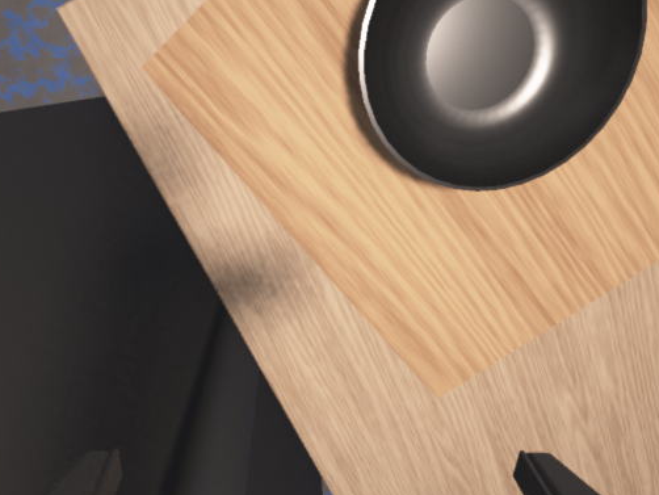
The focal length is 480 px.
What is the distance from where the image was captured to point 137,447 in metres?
0.614

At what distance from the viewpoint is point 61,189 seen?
691mm

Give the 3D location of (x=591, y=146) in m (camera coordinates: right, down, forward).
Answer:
(0.200, -0.077, 0.397)

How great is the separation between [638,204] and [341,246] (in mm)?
241

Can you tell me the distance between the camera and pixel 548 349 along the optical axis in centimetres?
46.2

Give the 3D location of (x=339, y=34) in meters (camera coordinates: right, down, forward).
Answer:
(0.005, -0.152, 0.354)

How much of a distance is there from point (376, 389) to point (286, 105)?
27.4 cm

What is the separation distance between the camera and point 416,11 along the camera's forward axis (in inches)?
13.64

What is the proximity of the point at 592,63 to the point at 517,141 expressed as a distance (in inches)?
2.60

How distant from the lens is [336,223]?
403 millimetres

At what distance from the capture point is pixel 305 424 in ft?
1.556

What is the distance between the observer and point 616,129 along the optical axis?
1.293ft

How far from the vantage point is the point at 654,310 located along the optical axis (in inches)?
17.91
